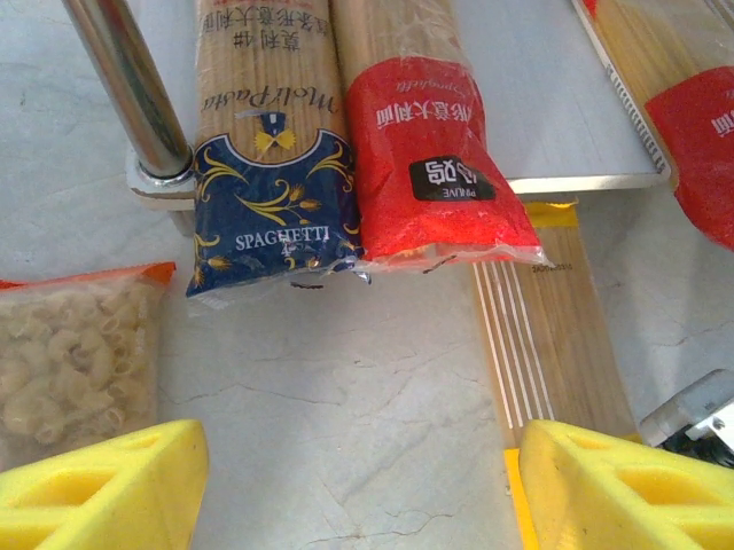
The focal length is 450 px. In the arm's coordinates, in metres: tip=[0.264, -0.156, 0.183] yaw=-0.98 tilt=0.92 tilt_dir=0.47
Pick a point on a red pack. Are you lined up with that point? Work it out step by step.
Red pack: pixel (430, 150)
Going straight down, the gripper lands at: (314, 476)
Offset right in the image ≈ 0.039 m
Offset up in the image ≈ 0.129 m
Image right, in the arm's axes = (cos(yaw), sin(yaw)) = (cos(-0.98), sin(-0.98)) = (0.557, -0.830)
Image up, in the arm's axes = (-sin(yaw), cos(yaw)) = (0.830, 0.557)
Move = offset right × image right + offset up × image up = 0.039 × (0.557, -0.830) + 0.129 × (0.830, 0.557) = (0.129, 0.039) m
New position = tip + move = (0.264, -0.156) + (0.129, 0.039) = (0.393, -0.117) m
Length of the move = √(0.129² + 0.039²) = 0.135 m
Lined up (within 0.02 m)? 0.135 ≥ 0.02, so no
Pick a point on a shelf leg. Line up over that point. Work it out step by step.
Shelf leg: pixel (126, 92)
Going straight down, the gripper lands at: (314, 476)
Offset right in the image ≈ -0.086 m
Offset up in the image ≈ 0.130 m
Image right, in the arm's axes = (cos(yaw), sin(yaw)) = (cos(-0.98), sin(-0.98)) = (0.557, -0.830)
Image up, in the arm's axes = (-sin(yaw), cos(yaw)) = (0.830, 0.557)
Move = offset right × image right + offset up × image up = -0.086 × (0.557, -0.830) + 0.130 × (0.830, 0.557) = (0.060, 0.144) m
New position = tip + move = (0.264, -0.156) + (0.060, 0.144) = (0.324, -0.012) m
Length of the move = √(0.060² + 0.144²) = 0.156 m
Already lined up (within 0.02 m)? 0.156 ≥ 0.02, so no
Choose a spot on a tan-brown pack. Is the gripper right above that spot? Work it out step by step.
Tan-brown pack: pixel (268, 150)
Going straight down, the gripper lands at: (314, 476)
Offset right in the image ≈ -0.033 m
Offset up in the image ≈ 0.133 m
Image right, in the arm's axes = (cos(yaw), sin(yaw)) = (cos(-0.98), sin(-0.98)) = (0.557, -0.830)
Image up, in the arm's axes = (-sin(yaw), cos(yaw)) = (0.830, 0.557)
Move = offset right × image right + offset up × image up = -0.033 × (0.557, -0.830) + 0.133 × (0.830, 0.557) = (0.092, 0.101) m
New position = tip + move = (0.264, -0.156) + (0.092, 0.101) = (0.356, -0.055) m
Length of the move = √(0.092² + 0.101²) = 0.137 m
Lined up (within 0.02 m)? 0.137 ≥ 0.02, so no
